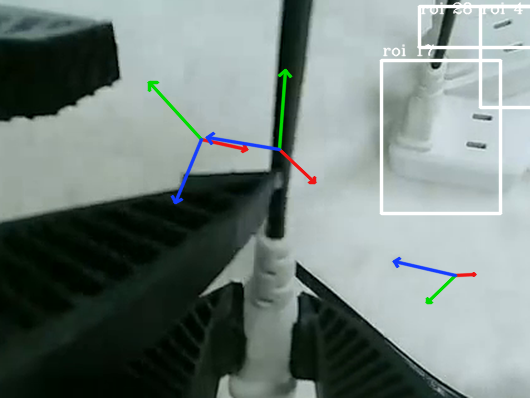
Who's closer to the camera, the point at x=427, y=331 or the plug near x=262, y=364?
The plug near x=262, y=364.
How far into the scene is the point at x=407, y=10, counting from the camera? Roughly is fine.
~268 millimetres.
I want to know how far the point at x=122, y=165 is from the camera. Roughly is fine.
~282 millimetres.
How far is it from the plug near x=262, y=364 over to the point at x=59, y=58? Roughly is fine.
~75 millimetres.
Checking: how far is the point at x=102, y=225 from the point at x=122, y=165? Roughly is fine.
~209 millimetres.
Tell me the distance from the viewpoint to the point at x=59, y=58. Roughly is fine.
~95 millimetres.
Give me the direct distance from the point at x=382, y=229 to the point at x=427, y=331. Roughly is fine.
~44 millimetres.
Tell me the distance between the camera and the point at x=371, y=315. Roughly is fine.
~214 millimetres.
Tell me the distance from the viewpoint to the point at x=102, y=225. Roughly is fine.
~80 millimetres.
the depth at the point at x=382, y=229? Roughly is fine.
~227 millimetres.
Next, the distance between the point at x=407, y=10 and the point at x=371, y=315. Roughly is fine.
~144 millimetres.
